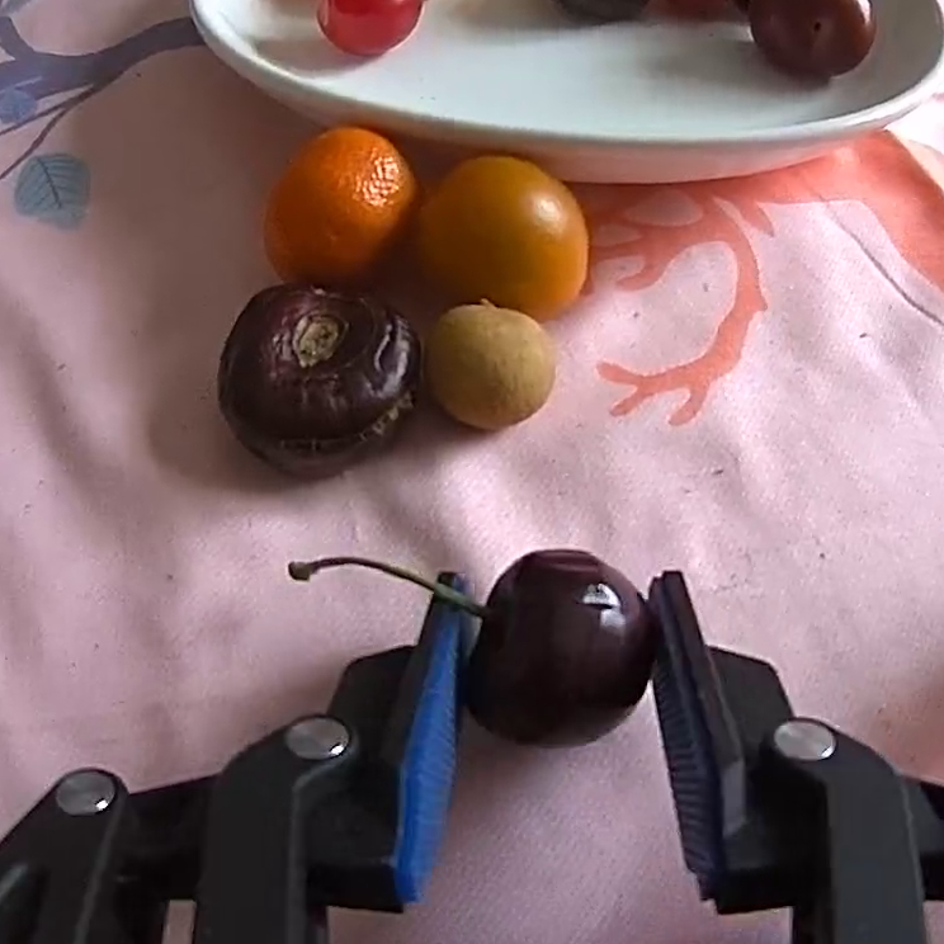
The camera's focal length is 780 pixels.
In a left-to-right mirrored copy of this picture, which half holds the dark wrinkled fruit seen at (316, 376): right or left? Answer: Right
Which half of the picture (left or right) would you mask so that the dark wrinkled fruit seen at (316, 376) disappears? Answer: Left
